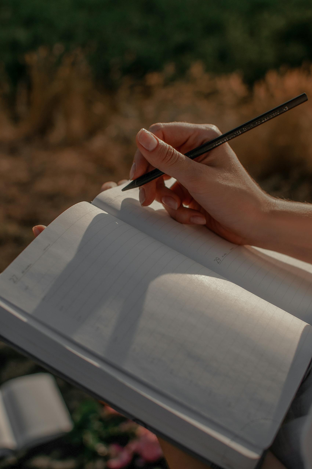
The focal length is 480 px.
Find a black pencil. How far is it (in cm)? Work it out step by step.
Location: (224, 138)
Edges: (122, 190), (306, 95)
Apparent span = √((306 − 122)² + (190 − 95)²) = 207 px
Real span ≈ 16.5 cm
Distance from the camera = focal length × real span ÷ apparent span = 480 × 16.5 ÷ 207 = 38.3 cm
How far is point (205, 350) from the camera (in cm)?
29.7
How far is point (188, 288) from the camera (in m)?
0.317
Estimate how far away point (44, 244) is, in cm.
32.1
